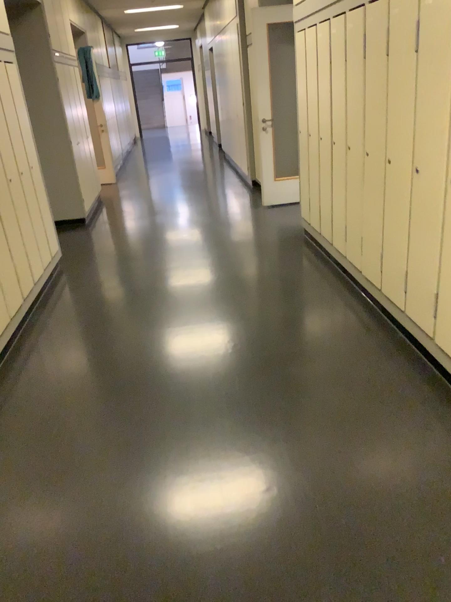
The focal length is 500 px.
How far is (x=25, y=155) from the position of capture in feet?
12.4

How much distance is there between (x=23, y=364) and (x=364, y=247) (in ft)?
7.41

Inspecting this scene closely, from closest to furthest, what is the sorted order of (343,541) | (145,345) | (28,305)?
(343,541) < (145,345) < (28,305)

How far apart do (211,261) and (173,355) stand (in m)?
1.60

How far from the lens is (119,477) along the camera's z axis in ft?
6.77

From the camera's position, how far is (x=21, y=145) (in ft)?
12.2

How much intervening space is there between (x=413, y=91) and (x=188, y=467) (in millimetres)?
1953

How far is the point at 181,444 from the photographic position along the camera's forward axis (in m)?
2.22

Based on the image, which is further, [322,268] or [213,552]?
[322,268]

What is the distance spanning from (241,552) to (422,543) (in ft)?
1.96

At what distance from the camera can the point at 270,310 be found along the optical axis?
11.1ft

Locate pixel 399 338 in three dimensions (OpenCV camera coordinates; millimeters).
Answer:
(1002, 253, 2869)

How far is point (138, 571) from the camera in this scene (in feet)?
5.43

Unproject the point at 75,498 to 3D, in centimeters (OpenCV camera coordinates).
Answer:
(-59, 80, 197)

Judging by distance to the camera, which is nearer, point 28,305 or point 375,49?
point 375,49

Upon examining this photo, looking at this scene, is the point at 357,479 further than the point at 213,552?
Yes

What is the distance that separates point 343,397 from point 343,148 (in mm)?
1799

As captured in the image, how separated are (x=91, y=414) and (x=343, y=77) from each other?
99.2 inches

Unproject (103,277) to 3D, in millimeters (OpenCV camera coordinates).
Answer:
(-1038, -145, 4293)

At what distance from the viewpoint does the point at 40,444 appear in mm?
2316

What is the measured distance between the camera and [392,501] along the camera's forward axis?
182 centimetres

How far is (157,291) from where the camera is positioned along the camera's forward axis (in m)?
3.88

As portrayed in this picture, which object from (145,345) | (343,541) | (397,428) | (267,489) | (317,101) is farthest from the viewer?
(317,101)
